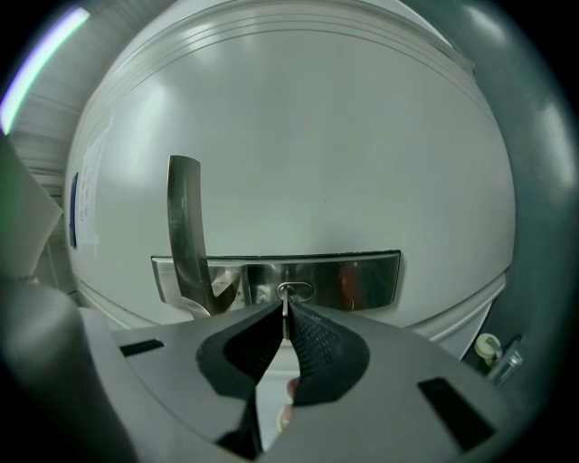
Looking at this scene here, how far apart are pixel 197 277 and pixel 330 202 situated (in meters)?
0.137

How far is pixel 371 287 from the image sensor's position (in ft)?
0.447

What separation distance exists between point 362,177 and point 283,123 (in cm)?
10.8

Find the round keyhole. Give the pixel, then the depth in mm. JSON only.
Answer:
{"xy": [295, 290], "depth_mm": 135}

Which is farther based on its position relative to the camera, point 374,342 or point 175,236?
point 175,236

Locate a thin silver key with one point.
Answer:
(285, 310)

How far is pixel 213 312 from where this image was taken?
91mm

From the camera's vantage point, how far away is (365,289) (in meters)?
0.136

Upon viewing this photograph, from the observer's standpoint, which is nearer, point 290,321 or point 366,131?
point 290,321

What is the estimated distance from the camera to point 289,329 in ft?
0.314

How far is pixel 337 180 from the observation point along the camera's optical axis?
0.445ft

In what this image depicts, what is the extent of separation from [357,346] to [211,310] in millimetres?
101

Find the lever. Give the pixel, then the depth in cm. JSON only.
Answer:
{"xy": [185, 225], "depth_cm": 7.9}

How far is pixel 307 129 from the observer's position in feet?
0.431

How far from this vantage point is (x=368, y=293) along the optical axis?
13.7 cm

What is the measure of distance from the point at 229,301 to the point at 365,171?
207mm

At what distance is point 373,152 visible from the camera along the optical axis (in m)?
0.132

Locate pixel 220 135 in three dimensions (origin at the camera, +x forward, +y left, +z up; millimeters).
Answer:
(132, 83, 119)

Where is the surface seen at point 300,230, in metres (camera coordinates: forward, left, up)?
(0.140, -0.012, 0.004)

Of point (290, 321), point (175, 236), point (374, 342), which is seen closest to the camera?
point (374, 342)
